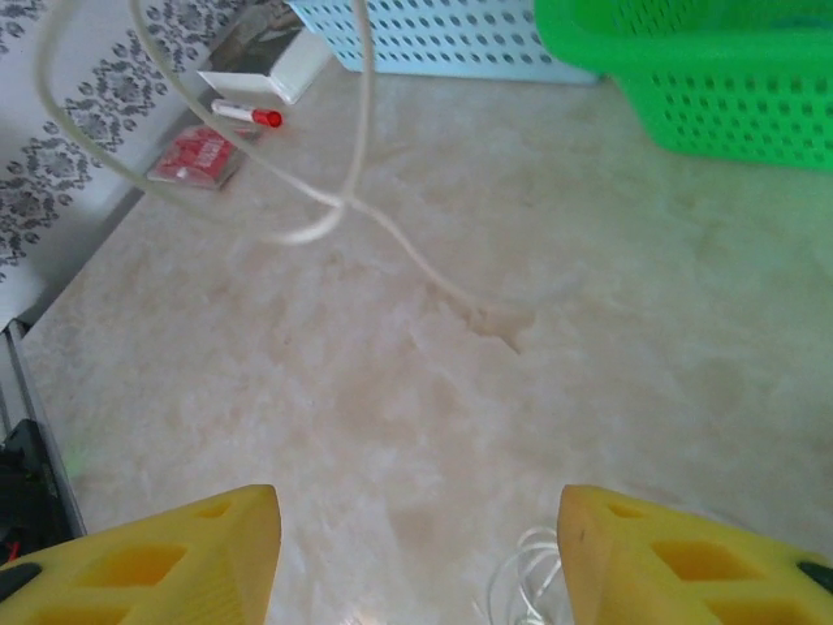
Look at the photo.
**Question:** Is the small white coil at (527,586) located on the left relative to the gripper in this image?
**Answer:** Nope.

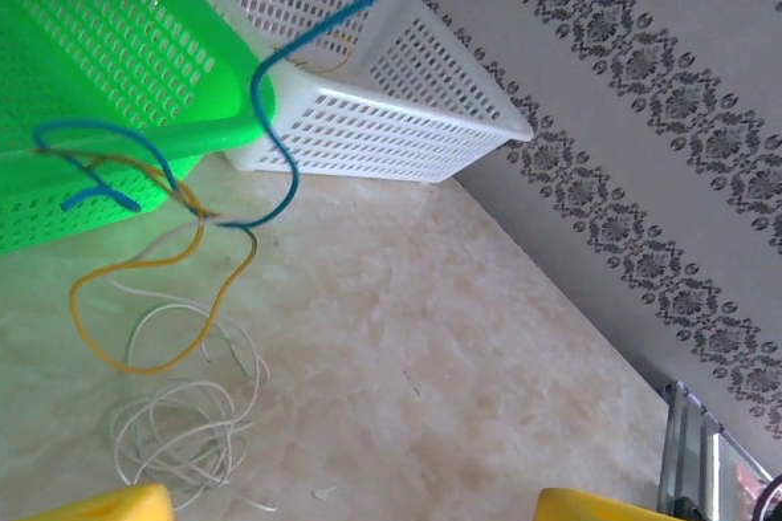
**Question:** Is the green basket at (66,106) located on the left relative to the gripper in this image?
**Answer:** Yep.

